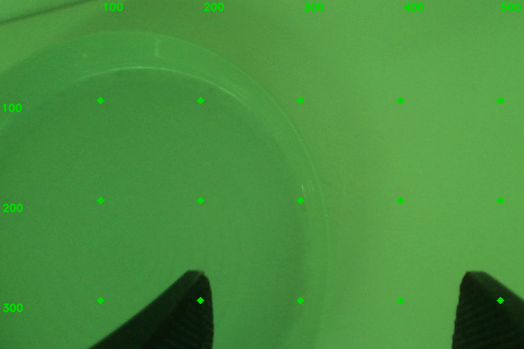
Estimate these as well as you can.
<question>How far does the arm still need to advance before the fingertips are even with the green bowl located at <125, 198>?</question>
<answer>Around 101 mm to go.</answer>
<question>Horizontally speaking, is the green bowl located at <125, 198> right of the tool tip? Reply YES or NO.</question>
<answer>NO.</answer>
